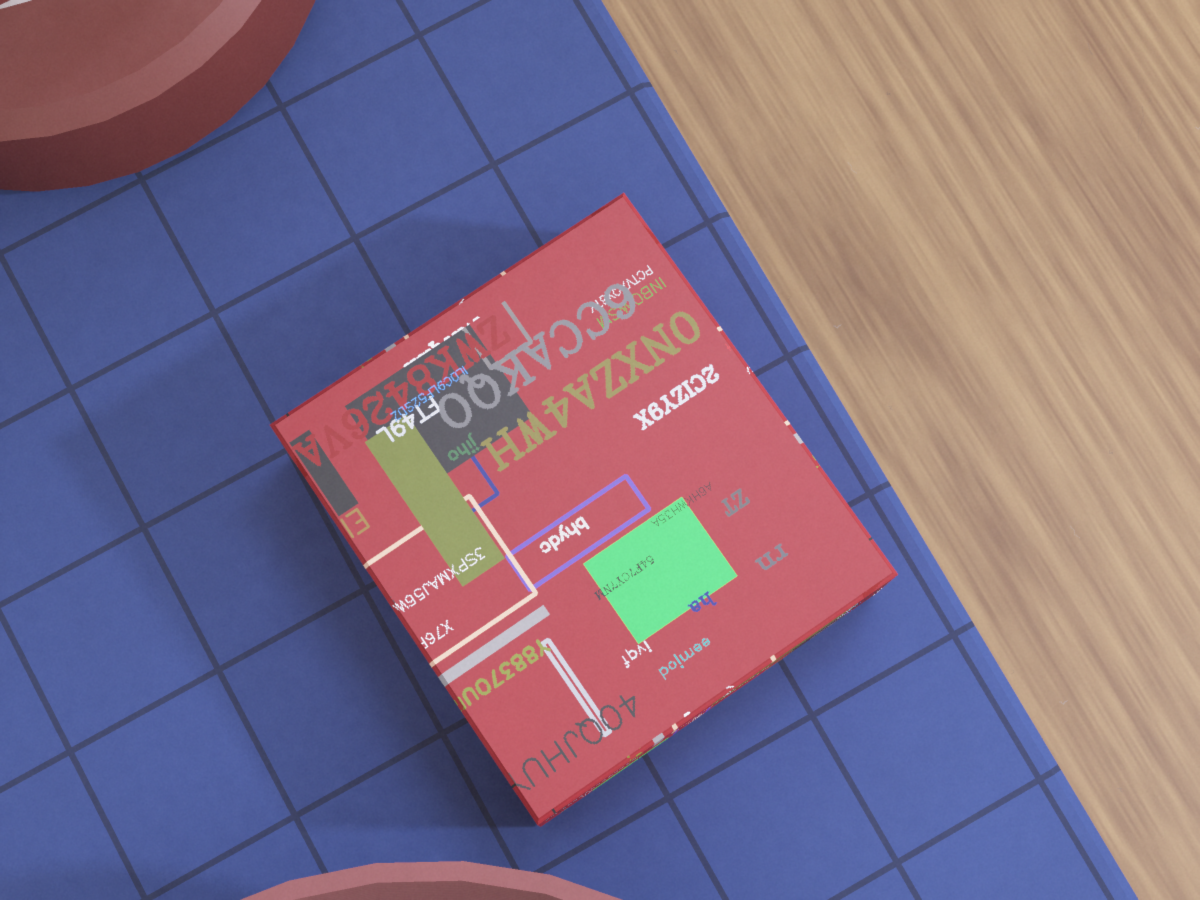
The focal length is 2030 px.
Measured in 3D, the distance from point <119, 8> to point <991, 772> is 0.203 m.
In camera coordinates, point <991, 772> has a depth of 0.361 m.
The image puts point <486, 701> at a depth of 0.335 m.
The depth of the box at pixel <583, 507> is 0.341 m.
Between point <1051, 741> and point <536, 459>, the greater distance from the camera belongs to point <1051, 741>.
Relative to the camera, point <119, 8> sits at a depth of 0.350 m.
